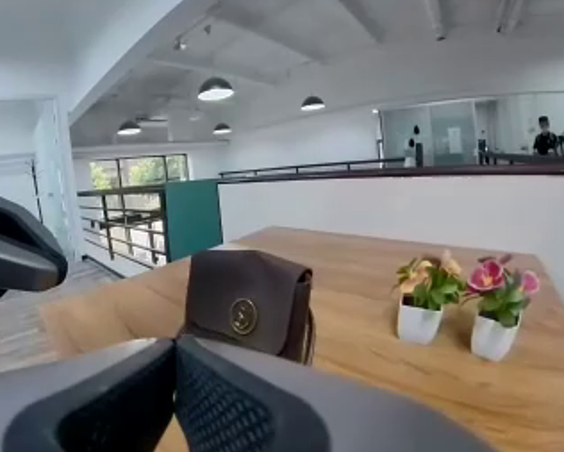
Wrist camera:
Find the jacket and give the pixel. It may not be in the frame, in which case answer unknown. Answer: unknown
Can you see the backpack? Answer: yep
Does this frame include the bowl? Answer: nope
